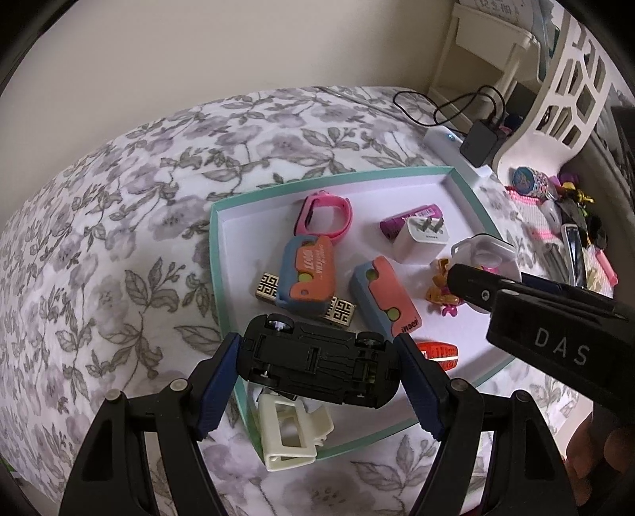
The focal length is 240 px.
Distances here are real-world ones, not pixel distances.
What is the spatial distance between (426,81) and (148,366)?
0.77 m

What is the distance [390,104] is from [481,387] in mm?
478

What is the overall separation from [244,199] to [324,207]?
0.08 m

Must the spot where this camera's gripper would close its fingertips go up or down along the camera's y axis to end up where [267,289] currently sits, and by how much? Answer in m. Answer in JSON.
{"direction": "up", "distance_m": 0.021}

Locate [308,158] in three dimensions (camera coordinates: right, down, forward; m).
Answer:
(-0.011, -0.143, 0.282)

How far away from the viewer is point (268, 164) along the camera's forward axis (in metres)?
0.27

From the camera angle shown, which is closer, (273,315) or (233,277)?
(273,315)

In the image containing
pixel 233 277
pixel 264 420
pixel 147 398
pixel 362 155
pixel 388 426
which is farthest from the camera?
pixel 362 155

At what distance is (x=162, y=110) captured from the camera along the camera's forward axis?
0.33m

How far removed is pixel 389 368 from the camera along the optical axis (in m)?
0.10

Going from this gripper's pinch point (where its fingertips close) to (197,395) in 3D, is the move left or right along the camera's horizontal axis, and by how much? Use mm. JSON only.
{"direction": "left", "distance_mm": 41}

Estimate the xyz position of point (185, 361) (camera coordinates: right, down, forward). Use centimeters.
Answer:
(-11.6, 7.8, 18.2)

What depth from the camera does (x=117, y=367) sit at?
169 millimetres

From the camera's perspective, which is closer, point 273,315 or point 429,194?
point 273,315

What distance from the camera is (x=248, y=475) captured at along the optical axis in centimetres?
14.4

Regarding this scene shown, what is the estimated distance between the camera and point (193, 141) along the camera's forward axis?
11.79 inches

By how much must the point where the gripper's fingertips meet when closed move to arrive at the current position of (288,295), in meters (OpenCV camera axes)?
(-0.019, -0.019, 0.034)

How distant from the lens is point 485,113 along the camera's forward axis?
0.48 metres

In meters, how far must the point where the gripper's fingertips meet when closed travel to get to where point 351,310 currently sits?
0.07

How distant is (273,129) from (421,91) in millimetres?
455

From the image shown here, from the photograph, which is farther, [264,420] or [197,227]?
[197,227]

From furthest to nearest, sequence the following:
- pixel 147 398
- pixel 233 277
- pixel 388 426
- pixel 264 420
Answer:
pixel 233 277, pixel 388 426, pixel 264 420, pixel 147 398

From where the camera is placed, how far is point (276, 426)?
13.3 cm

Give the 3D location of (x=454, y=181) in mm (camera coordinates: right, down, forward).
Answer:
(179, -118, 266)

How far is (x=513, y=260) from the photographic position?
0.13m

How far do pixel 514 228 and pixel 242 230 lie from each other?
368 millimetres

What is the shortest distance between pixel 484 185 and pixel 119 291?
512mm
